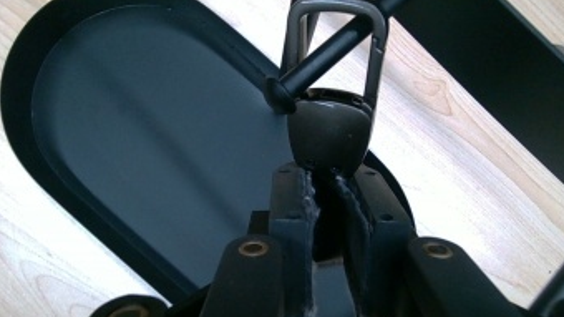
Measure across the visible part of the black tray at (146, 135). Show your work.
True span ≈ 16.7 cm
Edges: (68, 210), (227, 27)
Apparent span = √((227 − 68)² + (210 − 27)²) = 242 px
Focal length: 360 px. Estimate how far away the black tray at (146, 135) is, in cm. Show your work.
Distance from the camera = focal length × true span / apparent span = 360 × 16.7 / 242 = 24.8 cm
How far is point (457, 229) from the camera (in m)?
0.271
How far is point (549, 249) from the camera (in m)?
0.277
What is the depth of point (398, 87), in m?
0.275
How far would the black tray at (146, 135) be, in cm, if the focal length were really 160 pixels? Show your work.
Distance from the camera = focal length × true span / apparent span = 160 × 16.7 / 242 = 11.0 cm
